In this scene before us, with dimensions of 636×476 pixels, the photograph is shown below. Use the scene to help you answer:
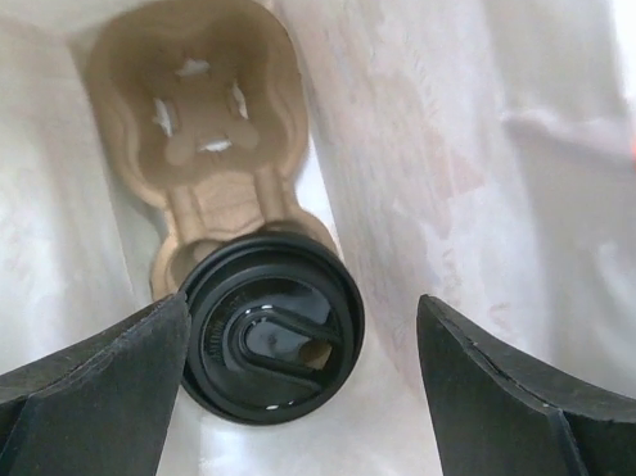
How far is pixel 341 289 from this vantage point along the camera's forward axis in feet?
0.756

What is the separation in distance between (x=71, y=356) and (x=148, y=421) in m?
0.029

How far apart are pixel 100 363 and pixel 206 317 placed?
0.414 ft

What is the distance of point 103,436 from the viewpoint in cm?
9.2

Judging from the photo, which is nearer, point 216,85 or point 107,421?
point 107,421

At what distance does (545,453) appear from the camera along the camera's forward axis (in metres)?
0.063

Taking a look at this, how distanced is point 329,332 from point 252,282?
0.041 m

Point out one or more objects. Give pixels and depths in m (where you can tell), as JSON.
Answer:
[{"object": "tan pulp cup carrier", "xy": [199, 107]}, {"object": "paper bag", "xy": [437, 132]}, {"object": "takeout coffee", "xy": [270, 325], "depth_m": 0.221}]

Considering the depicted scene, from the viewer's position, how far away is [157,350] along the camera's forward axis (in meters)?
0.121

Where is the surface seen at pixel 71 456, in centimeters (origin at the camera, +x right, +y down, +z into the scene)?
(-4.0, 3.5, 8.0)

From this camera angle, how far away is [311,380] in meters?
0.230

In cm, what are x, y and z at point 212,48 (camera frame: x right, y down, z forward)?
(-5.9, -10.7, 28.5)

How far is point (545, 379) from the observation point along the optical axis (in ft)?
0.276

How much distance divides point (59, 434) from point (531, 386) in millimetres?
74

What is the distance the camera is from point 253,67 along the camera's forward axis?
289 mm

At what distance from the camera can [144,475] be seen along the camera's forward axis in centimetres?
11.2

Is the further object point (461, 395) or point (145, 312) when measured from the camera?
point (145, 312)

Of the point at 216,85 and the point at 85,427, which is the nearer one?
the point at 85,427
